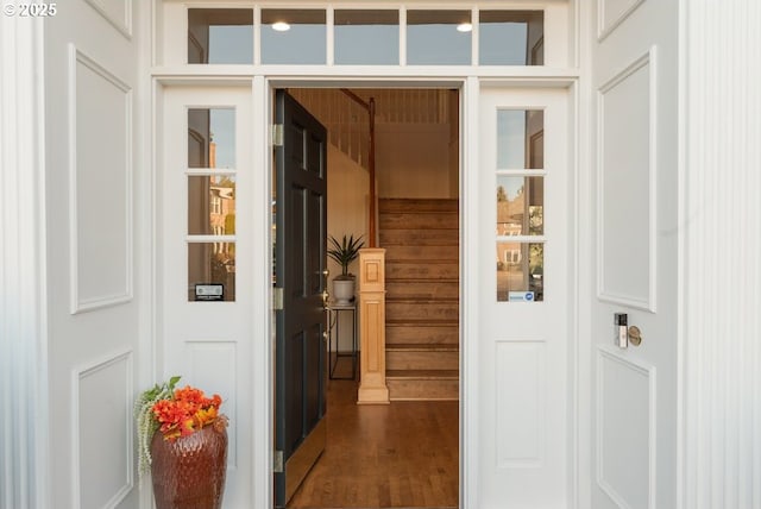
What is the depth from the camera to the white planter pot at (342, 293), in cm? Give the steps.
Edges: (343, 279), (343, 304)
True size parallel to the image plane ≈ 30.0 cm
Size in the image = 304 - 279 = 25 px
Focal length ≈ 520 px
Distance = focal length × true size / size in the image = 520 × 30.0 / 25 = 624.0 cm
